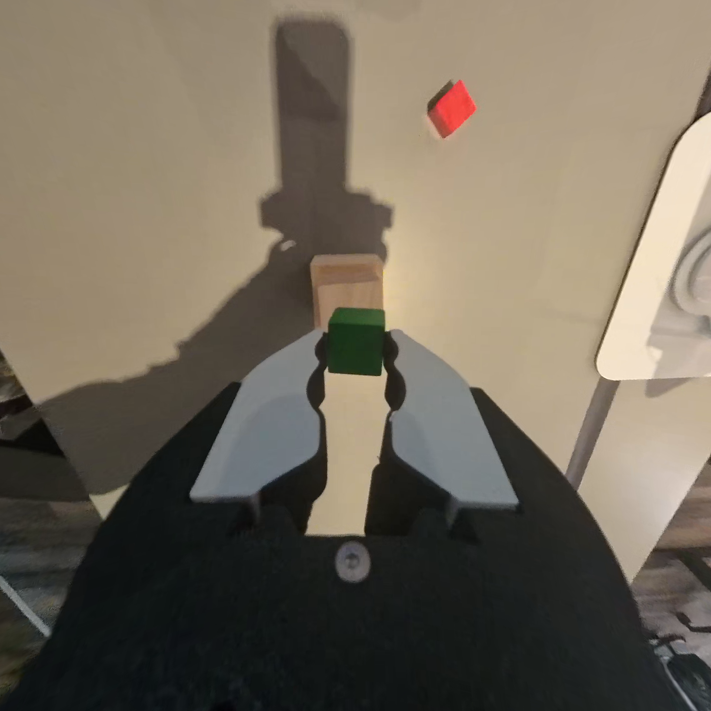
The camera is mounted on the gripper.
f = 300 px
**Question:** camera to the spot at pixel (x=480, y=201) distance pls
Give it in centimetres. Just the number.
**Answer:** 23.8

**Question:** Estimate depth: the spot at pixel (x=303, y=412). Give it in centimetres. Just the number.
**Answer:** 8.3

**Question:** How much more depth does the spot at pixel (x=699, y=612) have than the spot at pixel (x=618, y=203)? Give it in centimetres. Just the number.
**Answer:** 182.2

